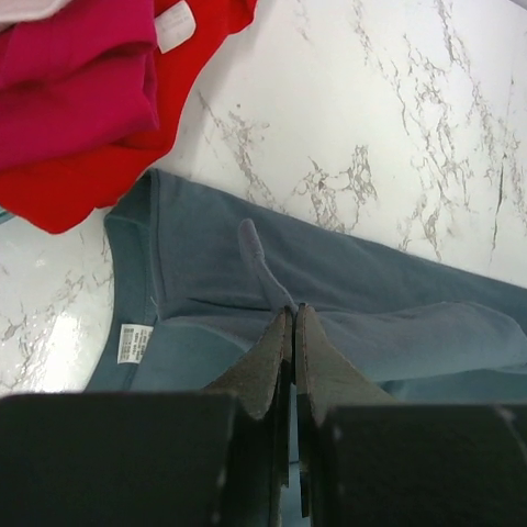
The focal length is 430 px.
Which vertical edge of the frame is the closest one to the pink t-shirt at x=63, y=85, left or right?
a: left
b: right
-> a
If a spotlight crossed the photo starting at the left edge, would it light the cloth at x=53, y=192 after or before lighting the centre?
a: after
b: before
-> b
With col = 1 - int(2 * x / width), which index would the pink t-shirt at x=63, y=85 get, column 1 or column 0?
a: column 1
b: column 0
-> a
